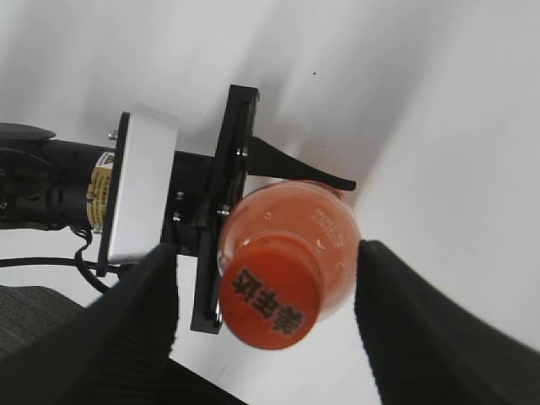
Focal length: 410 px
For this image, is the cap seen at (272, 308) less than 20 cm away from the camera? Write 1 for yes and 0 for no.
1
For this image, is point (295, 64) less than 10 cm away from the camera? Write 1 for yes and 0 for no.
0
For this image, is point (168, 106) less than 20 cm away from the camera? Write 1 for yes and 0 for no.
0
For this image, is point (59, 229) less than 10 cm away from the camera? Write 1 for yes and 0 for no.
0
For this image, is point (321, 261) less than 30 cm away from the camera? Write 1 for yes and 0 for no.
1
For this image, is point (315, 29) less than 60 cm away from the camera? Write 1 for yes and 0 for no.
1
